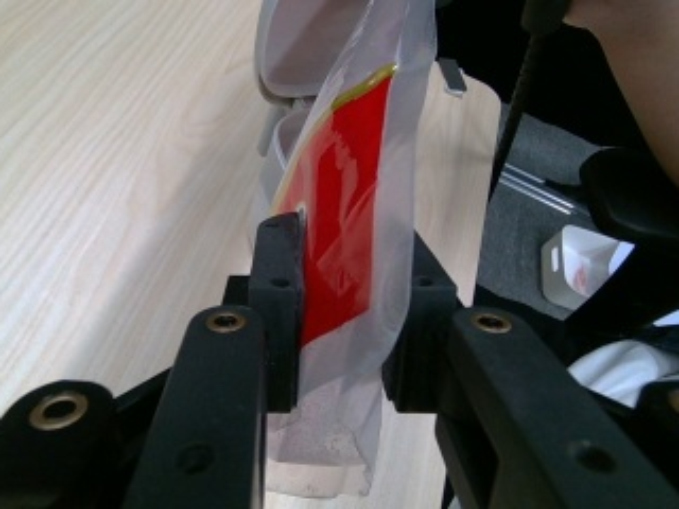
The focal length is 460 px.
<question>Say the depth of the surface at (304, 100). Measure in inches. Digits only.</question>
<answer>10.5</answer>
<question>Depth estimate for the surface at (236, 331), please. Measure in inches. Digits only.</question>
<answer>2.9</answer>
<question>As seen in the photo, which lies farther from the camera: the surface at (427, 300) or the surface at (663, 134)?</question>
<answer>surface at (663, 134)</answer>
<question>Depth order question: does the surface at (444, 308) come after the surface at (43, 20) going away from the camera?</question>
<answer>no</answer>
